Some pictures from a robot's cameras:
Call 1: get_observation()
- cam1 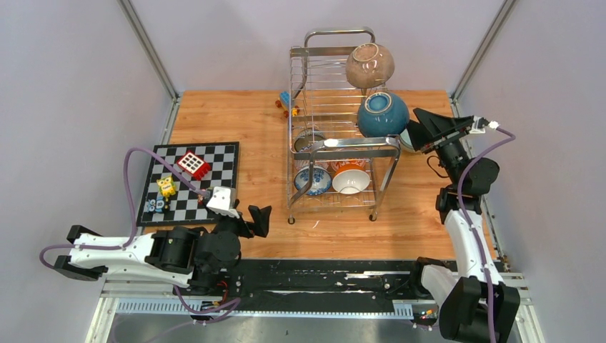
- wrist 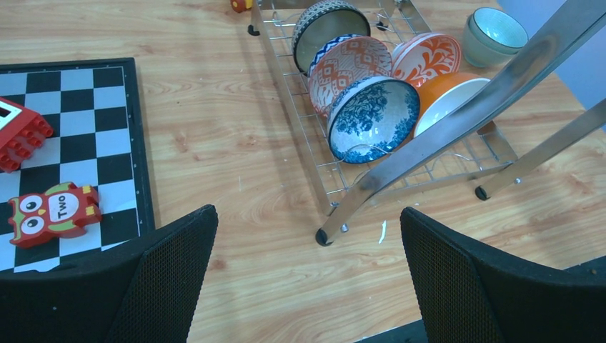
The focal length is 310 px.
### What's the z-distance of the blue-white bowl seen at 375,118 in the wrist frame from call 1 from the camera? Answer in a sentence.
I'd say 411 mm.

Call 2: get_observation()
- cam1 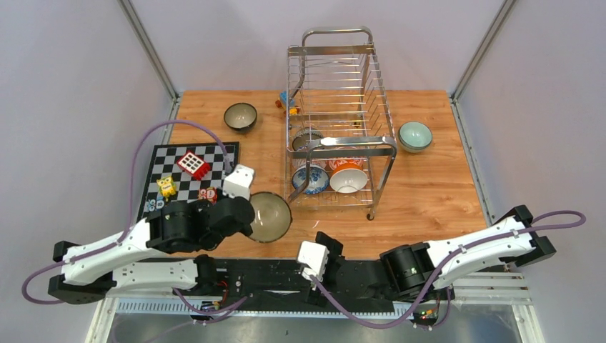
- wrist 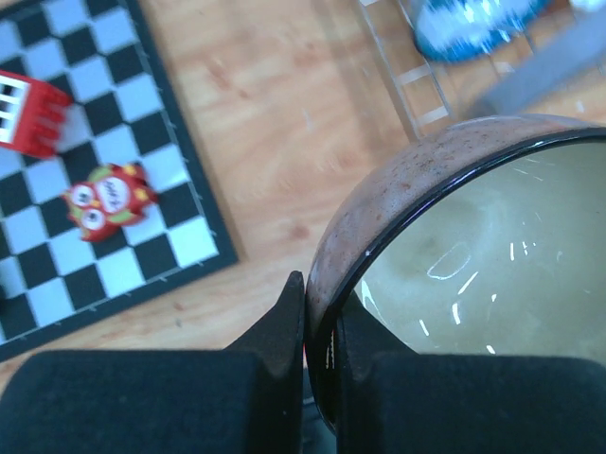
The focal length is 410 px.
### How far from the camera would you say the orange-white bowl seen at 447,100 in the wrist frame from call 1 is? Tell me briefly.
Estimated at 363 mm.

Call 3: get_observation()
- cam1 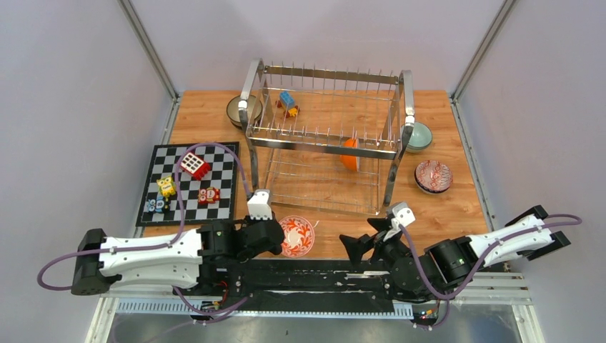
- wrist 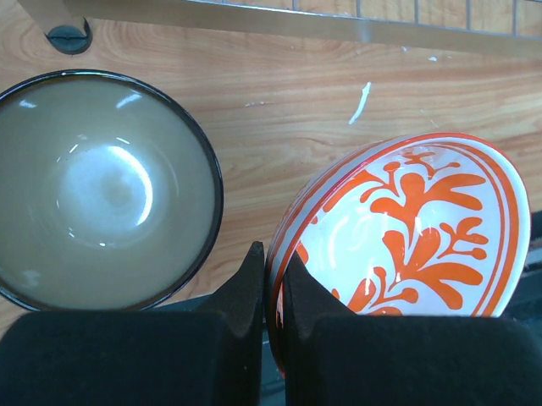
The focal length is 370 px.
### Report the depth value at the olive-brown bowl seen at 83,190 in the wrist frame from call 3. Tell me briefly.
Looks like 208 mm.

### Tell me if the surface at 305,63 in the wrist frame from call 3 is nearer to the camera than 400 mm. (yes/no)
Yes

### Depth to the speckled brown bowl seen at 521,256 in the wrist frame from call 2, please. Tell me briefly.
Roughly 162 mm.

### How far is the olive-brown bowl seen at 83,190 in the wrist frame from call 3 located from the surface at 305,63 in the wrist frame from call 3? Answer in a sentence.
It comes to 161 mm.

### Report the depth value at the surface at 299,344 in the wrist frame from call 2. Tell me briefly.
Roughly 85 mm from the viewpoint.

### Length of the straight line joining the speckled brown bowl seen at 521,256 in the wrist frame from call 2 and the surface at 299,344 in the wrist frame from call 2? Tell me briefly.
Around 119 mm.

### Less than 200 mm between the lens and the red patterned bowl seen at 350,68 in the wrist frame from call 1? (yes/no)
No

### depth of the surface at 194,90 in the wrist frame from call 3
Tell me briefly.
Depth: 227 mm.

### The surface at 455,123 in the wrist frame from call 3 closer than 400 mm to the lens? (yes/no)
Yes

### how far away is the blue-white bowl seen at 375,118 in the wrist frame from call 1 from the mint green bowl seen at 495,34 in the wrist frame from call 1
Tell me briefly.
~374 mm

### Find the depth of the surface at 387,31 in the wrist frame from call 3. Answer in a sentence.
The surface at 387,31 in the wrist frame from call 3 sits about 225 mm away.

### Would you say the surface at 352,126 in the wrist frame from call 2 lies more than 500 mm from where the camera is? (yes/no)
No

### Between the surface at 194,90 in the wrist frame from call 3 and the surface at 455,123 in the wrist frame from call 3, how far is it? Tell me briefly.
201 mm

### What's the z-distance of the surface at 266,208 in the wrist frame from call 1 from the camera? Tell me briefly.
About 385 mm from the camera.

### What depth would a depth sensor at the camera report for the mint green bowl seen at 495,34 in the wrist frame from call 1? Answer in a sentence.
I'd say 586 mm.

